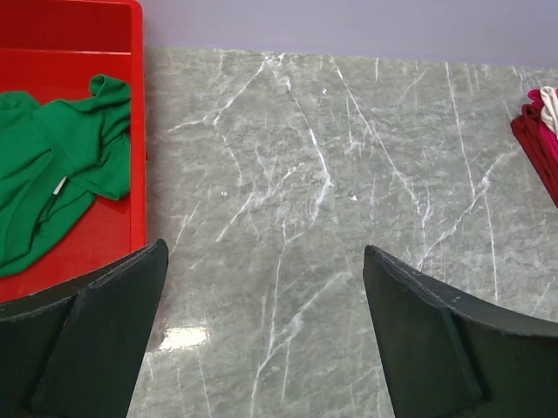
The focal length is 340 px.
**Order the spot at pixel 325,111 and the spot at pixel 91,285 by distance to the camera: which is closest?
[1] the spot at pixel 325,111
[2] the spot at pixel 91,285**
2

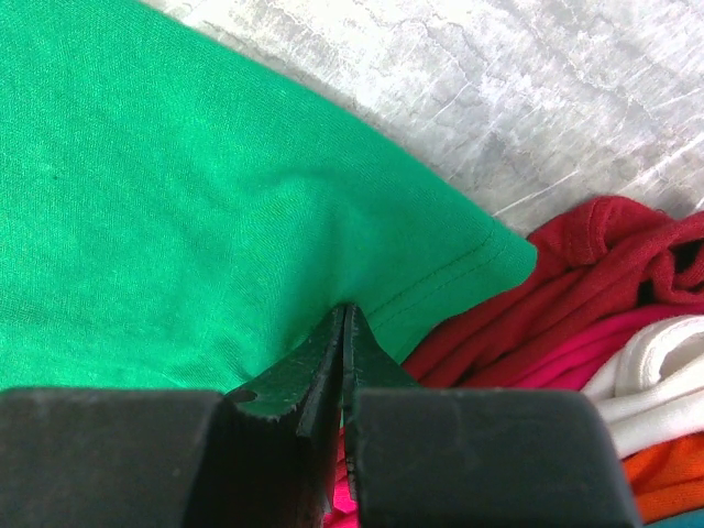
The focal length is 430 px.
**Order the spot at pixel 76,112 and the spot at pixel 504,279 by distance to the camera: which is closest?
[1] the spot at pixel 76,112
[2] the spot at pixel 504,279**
1

